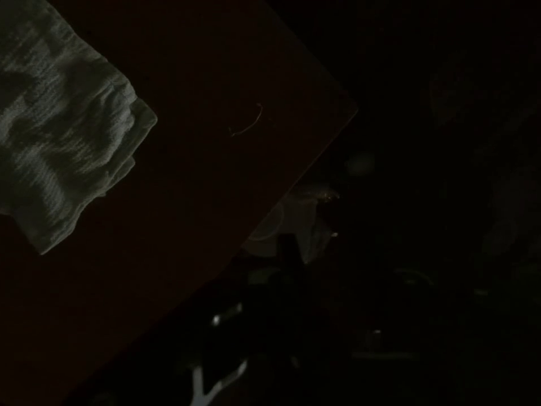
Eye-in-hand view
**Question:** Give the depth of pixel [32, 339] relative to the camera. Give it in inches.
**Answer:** It's roughly 20.1in from the lens.

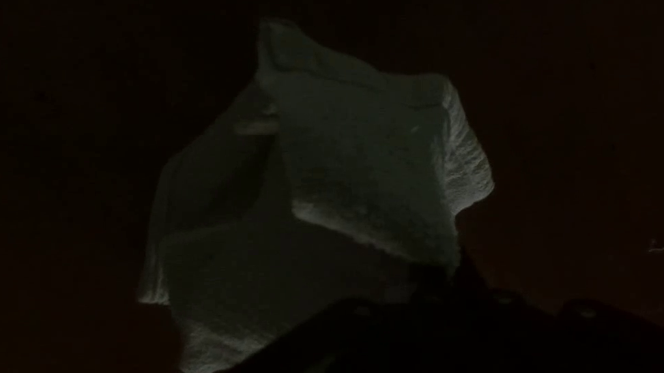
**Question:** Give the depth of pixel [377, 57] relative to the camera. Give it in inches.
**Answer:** It's roughly 11.9in from the lens.

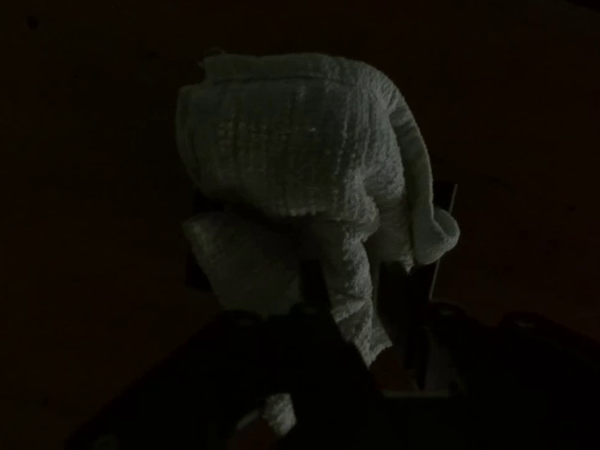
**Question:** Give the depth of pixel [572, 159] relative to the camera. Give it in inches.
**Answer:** It's roughly 15.2in from the lens.

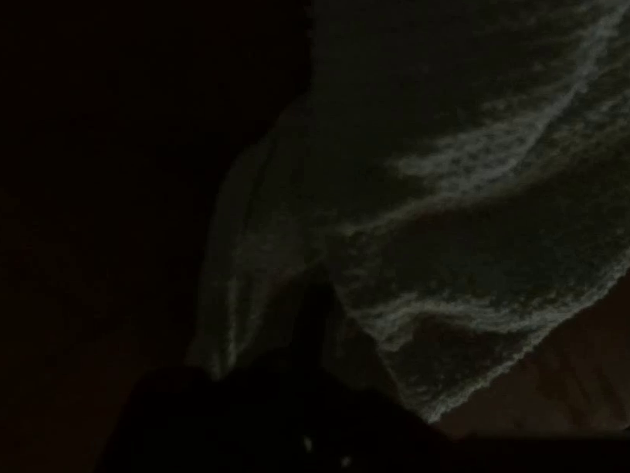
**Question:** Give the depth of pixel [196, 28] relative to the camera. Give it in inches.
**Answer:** It's roughly 4.9in from the lens.

